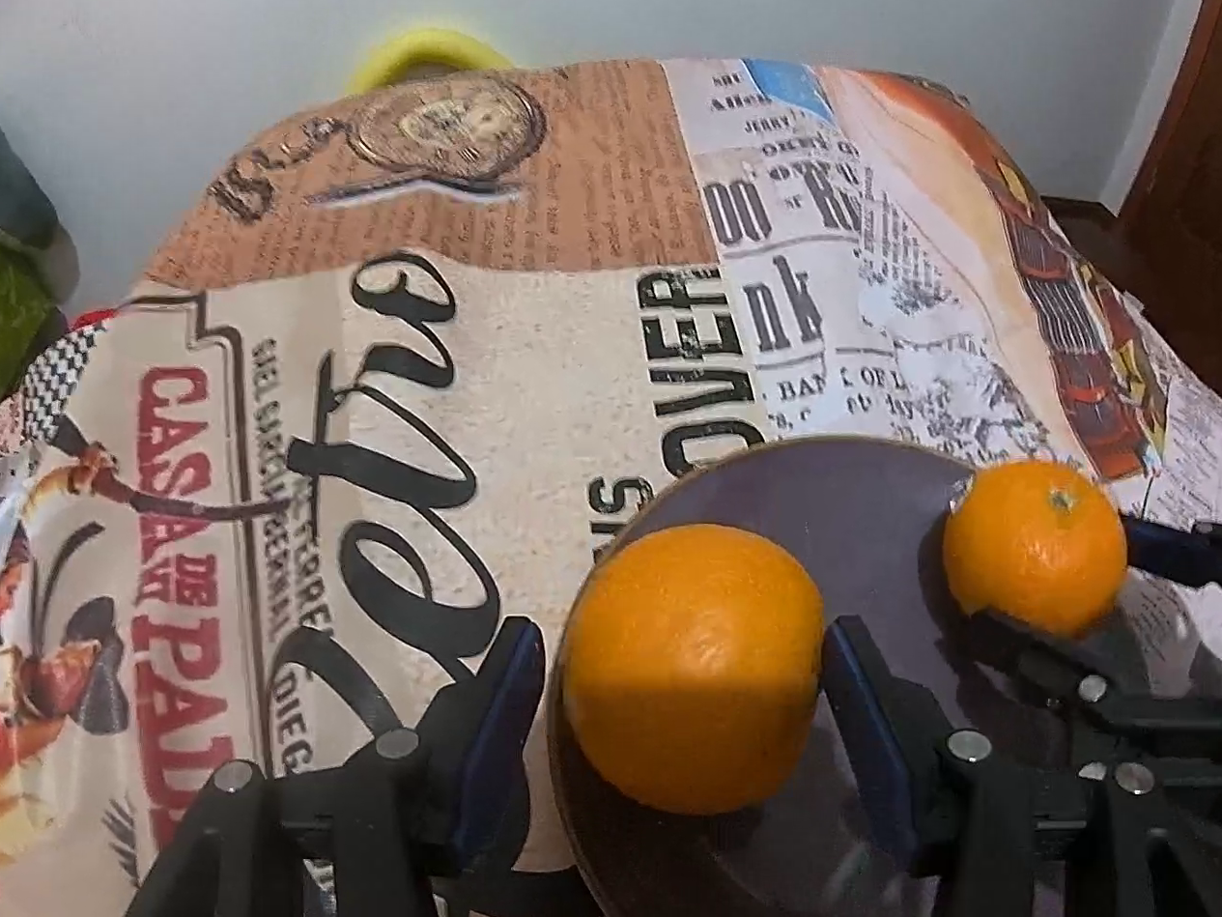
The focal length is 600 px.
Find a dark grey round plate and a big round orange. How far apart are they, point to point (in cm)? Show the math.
Dark grey round plate: at (773, 911), depth ≈ 12.3 cm
Big round orange: at (693, 632), depth ≈ 10.4 cm
Offset in the image plane ≈ 8.8 cm
Depth offset = 12.3 − 10.4 = 1.9 cm
Distance = √(offset in the image plane² + depth offset²) = √(8.8² + 1.9²) = 9.0 cm
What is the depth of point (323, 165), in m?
0.262
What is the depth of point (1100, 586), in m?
0.147
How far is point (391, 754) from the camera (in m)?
0.070
